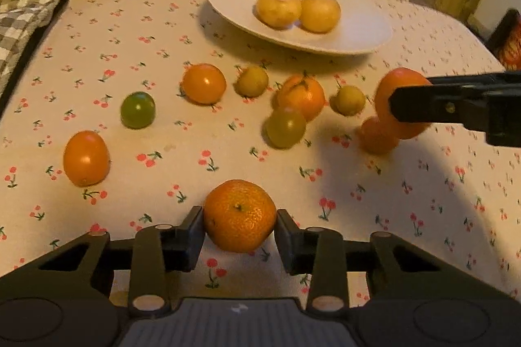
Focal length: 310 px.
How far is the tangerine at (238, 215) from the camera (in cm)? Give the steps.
Real size: about 3.4 cm
Edge pixels: (212, 241), (264, 190)
Size in the image = sqrt((264 - 212)^2 + (241 - 190)^2) = 73 px
Distance = focal length * real size / size in the image = 310 * 3.4 / 73 = 14.4 cm
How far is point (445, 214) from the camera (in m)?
0.20
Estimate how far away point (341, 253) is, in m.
0.08
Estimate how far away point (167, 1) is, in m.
0.35
